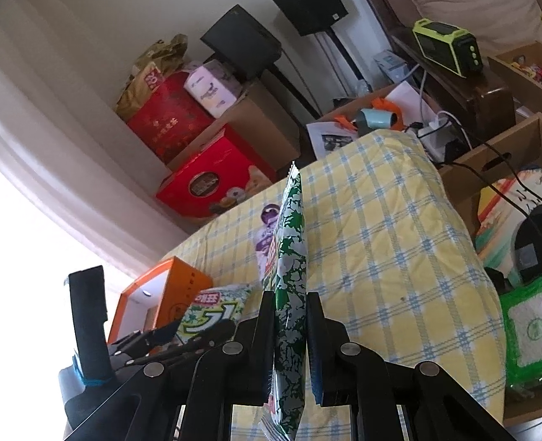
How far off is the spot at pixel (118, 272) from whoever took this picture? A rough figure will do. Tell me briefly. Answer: About 55 cm.
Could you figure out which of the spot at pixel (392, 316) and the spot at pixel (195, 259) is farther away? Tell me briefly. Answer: The more distant is the spot at pixel (195, 259).
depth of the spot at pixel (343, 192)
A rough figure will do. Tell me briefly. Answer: The camera is 32 cm from the spot at pixel (343, 192).
